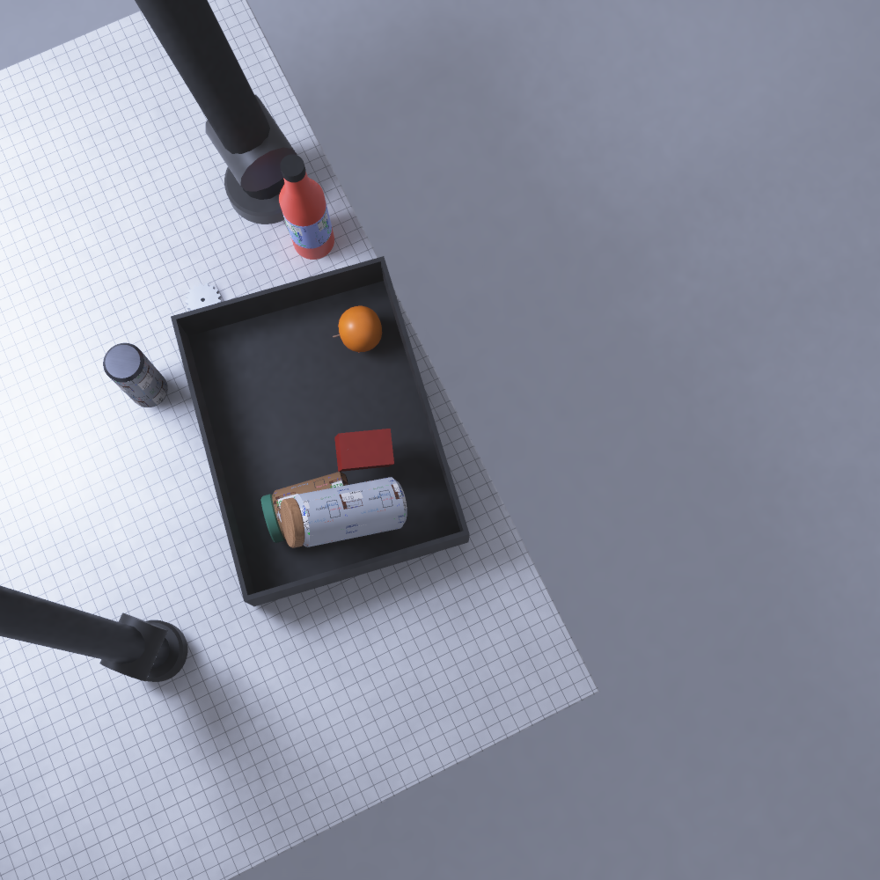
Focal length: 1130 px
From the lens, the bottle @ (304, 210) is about 4.8 feet away.
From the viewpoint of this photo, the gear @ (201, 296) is 5.3 feet away.
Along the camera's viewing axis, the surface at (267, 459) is 5.1 feet out.
